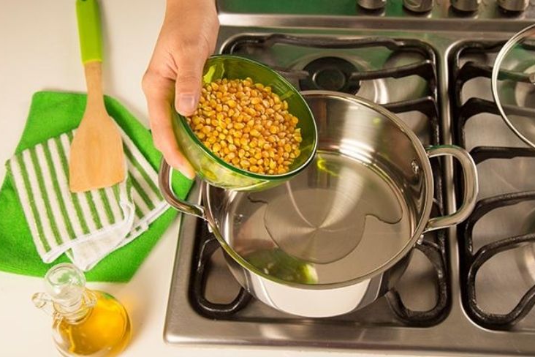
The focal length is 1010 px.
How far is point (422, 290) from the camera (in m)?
1.050
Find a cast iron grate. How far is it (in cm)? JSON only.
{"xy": [397, 107], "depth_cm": 113.8}
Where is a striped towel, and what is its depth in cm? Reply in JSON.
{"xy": [82, 211], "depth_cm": 109.2}
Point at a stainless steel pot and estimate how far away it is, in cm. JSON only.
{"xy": [332, 213], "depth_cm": 112.0}
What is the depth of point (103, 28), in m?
1.247
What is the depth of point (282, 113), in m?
1.049
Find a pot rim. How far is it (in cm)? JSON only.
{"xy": [383, 266], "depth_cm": 95.3}
